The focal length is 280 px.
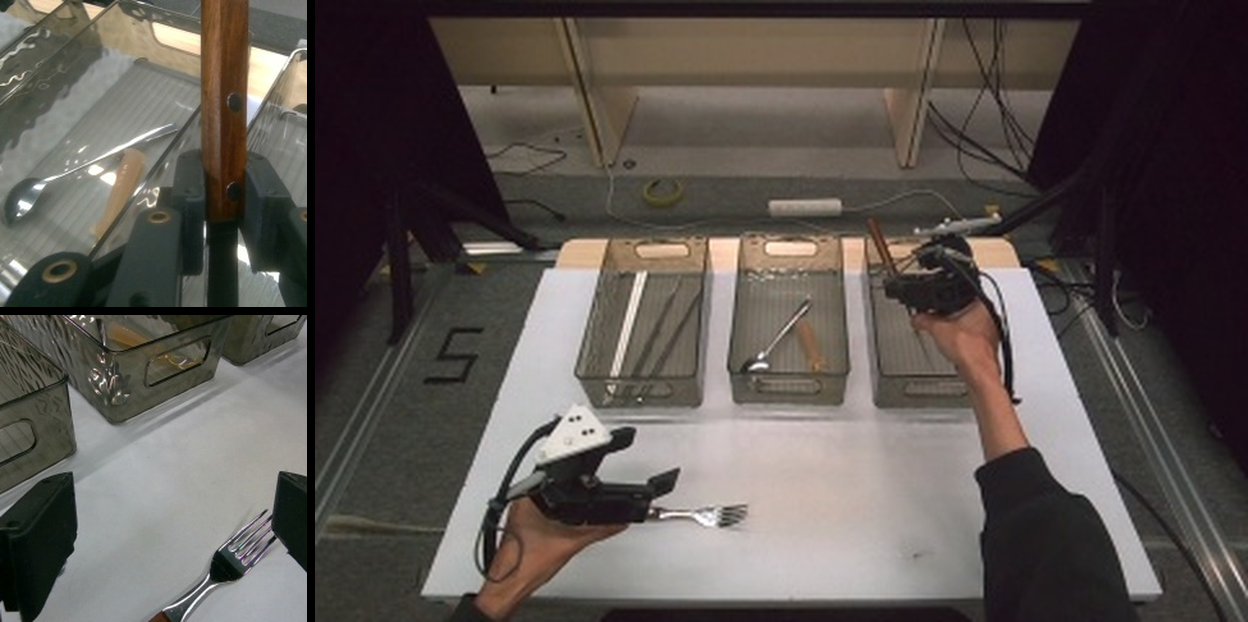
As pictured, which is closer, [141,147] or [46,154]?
[141,147]

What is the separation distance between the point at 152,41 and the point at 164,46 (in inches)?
0.60

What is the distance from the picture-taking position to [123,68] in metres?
0.34

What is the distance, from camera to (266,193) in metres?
0.07

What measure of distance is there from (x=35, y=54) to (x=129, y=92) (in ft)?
0.33

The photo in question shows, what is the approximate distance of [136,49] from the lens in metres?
0.34

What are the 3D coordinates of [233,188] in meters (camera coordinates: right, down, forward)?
(0.025, 0.011, 0.084)

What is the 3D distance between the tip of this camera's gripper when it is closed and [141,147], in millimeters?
176

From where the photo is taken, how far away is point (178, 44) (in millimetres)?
297

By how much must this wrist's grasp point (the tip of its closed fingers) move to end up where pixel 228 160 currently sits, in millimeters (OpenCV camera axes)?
(-3, -4, -27)

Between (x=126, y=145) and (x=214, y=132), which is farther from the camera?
(x=126, y=145)

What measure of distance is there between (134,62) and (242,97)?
0.29 meters

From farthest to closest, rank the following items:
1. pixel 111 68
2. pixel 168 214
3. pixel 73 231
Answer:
pixel 111 68
pixel 73 231
pixel 168 214

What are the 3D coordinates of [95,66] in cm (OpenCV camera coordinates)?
(-6.0, -9.2, 30.8)

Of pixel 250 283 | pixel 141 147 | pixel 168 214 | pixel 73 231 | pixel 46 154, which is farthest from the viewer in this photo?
pixel 46 154

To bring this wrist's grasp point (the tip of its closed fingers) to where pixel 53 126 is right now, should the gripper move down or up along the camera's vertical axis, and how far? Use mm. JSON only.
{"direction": "up", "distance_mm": 34}

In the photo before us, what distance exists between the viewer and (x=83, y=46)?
0.29 meters

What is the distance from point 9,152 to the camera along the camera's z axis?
0.887ft

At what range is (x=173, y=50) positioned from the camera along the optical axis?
31.0cm

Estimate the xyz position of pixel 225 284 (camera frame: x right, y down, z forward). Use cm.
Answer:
(2.1, 3.8, 7.9)

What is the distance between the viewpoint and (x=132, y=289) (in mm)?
48

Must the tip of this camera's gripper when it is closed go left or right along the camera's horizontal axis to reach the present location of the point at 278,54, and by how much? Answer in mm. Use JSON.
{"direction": "right", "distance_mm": 122}

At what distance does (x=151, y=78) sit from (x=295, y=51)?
168 mm

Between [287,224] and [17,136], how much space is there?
25.8 centimetres

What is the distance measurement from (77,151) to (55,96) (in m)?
0.06

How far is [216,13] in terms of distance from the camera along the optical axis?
7.7 centimetres
